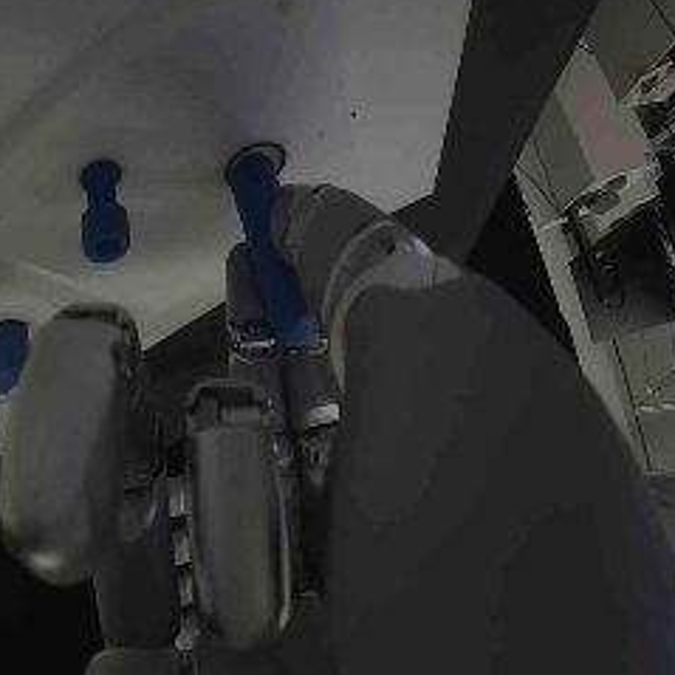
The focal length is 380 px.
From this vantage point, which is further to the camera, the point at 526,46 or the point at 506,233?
the point at 506,233

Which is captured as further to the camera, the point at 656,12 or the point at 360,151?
the point at 656,12

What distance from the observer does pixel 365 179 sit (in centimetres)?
18.0

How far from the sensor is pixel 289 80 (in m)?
0.103

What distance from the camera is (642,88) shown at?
67.4 centimetres

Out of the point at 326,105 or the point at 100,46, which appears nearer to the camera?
the point at 100,46

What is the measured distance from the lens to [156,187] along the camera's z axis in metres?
0.114

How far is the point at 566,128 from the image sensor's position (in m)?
1.179

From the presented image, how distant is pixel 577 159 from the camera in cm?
118.0

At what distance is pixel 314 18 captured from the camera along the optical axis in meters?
0.088

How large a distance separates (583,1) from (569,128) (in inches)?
54.76

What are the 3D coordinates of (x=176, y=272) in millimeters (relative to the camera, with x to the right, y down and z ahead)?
(-76, -25, 171)

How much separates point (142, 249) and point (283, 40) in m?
0.087

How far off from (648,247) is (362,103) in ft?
5.036

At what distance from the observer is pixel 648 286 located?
1135 millimetres

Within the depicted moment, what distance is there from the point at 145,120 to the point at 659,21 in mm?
1011

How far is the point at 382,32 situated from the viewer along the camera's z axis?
104 millimetres

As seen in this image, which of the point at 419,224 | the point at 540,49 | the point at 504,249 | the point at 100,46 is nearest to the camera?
the point at 100,46

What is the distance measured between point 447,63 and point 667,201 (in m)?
1.109

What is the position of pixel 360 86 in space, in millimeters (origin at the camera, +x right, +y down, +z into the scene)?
(6, -71, 123)

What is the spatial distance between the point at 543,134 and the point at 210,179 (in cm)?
156.0

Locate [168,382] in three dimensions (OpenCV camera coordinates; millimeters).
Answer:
(-153, 31, 324)

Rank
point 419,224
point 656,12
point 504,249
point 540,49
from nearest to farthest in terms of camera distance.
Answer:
1. point 540,49
2. point 419,224
3. point 656,12
4. point 504,249
